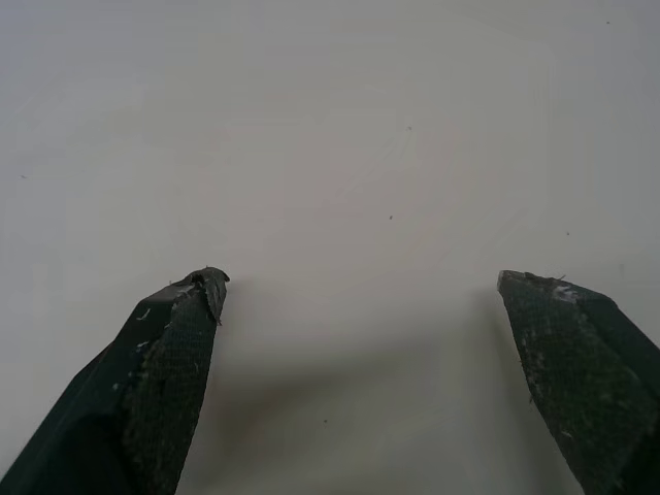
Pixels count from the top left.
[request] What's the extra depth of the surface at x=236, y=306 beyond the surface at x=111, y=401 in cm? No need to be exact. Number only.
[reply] 5
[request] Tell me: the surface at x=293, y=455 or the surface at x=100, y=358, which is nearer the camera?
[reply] surface at x=100, y=358
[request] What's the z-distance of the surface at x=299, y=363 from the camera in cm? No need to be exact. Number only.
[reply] 10
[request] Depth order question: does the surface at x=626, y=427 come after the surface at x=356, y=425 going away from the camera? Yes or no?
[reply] no
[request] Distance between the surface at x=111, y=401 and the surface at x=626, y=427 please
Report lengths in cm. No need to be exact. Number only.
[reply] 8
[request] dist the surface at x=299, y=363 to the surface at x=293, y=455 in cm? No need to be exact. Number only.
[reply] 2
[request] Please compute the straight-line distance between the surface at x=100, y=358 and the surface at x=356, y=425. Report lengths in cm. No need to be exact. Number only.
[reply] 6
